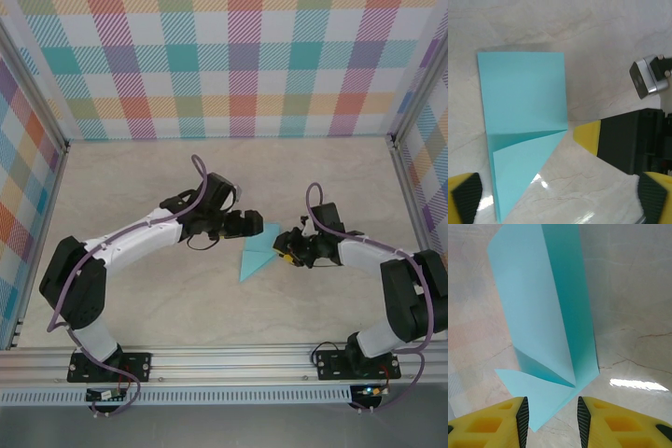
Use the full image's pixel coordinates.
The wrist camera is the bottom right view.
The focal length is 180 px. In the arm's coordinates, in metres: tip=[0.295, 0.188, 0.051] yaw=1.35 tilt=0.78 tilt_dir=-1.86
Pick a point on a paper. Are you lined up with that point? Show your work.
Paper: at (542, 327)
Going straight down, the gripper lands at: (592, 375)
Gap right in the image ≈ -0.036 m
Gap up in the image ≈ 0.026 m
Image right, in the arm's axes = (cos(yaw), sin(yaw)) = (cos(1.35), sin(1.35)) = (0.219, 0.976)
Image up, in the arm's axes = (-sin(yaw), cos(yaw)) = (-0.976, 0.219)
Move = gap right × image right + gap up × image up = -0.036 × (0.219, 0.976) + 0.026 × (-0.976, 0.219) = (-0.033, -0.029) m
New position = tip + move = (0.295, 0.188) + (-0.033, -0.029) = (0.262, 0.159) m
Distance to move = √((-0.033)² + (-0.029)²) = 0.044 m
Lined up (within 0.02 m)? 0.044 ≥ 0.02, so no
